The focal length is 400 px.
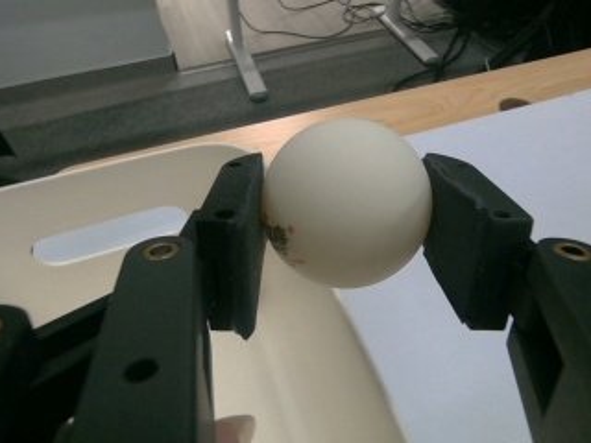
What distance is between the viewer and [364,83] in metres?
1.69

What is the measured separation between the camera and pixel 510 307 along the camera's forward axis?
0.274ft

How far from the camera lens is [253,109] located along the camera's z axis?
1.57 metres

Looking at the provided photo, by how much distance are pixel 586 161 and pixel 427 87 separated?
212 millimetres

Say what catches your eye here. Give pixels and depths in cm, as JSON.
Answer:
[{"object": "ball", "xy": [348, 200], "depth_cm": 9.7}]

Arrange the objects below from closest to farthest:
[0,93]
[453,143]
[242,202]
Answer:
1. [242,202]
2. [453,143]
3. [0,93]

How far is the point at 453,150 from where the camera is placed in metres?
0.42

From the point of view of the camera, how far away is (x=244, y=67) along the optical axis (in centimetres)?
168.0

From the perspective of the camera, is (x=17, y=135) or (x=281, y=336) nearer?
(x=281, y=336)

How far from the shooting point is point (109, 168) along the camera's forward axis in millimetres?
202

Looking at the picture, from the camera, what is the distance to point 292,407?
0.26 m

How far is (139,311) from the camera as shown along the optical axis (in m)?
0.06

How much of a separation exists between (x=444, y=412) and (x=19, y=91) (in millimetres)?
1951

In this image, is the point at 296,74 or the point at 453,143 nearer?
the point at 453,143

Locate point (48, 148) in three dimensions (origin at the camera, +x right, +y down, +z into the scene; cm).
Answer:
(-86.8, -25.7, 145.4)

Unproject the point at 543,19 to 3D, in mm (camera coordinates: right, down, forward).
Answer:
(868, -707, 1343)

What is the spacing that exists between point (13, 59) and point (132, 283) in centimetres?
192.8

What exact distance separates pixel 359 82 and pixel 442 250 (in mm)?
1719
